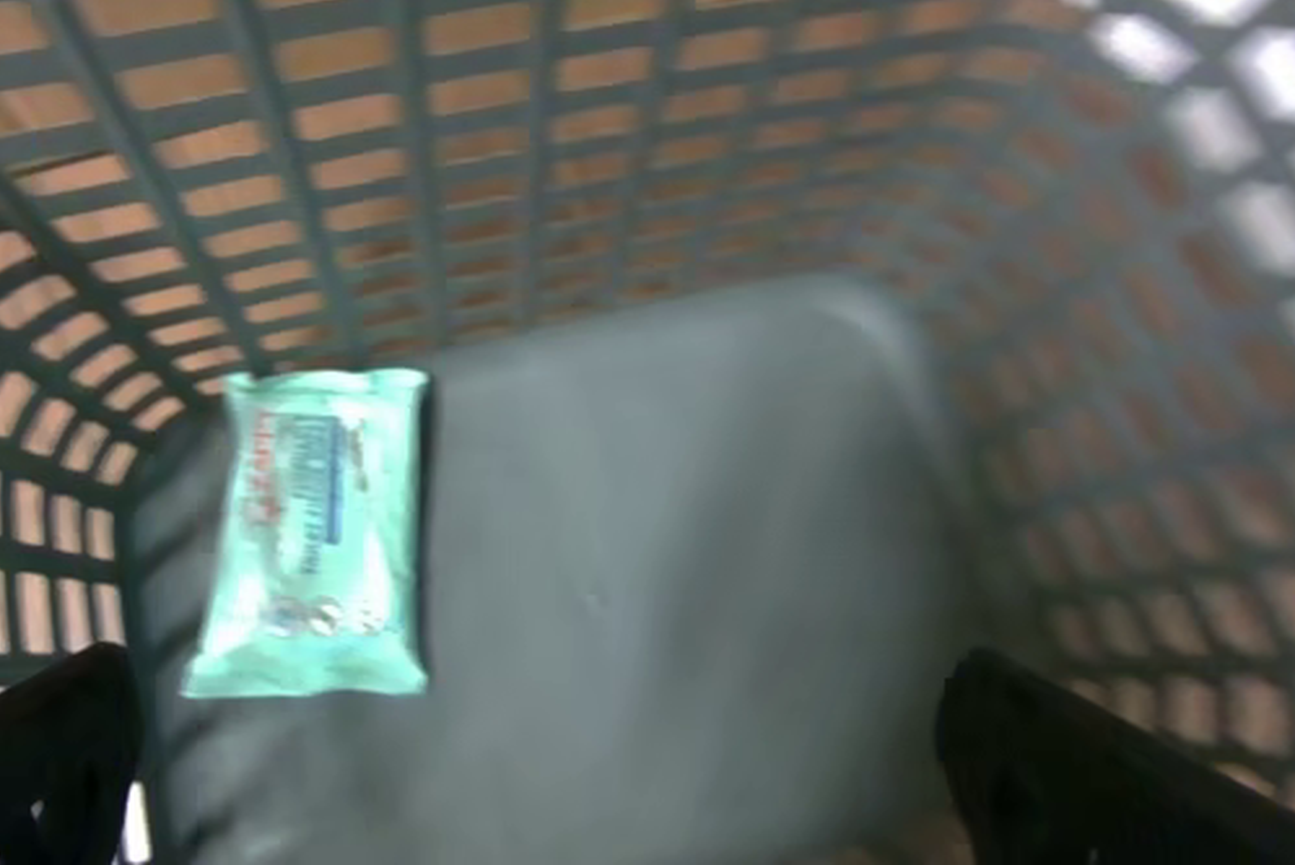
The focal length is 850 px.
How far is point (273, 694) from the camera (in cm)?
31.1
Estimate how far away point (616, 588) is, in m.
0.349
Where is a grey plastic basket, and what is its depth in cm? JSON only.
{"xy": [110, 167], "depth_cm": 21.6}
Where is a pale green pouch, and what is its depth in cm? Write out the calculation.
Pixel: (307, 632)
Edge pixels: (303, 695), (306, 373)
Size in pixels = √((306 − 303)² + (695 − 373)²) = 322 px
True size ≈ 12.4 cm
Distance from the camera = focal length × true size ÷ size in pixels = 850 × 12.4 ÷ 322 = 32.7 cm
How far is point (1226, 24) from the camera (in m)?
0.232
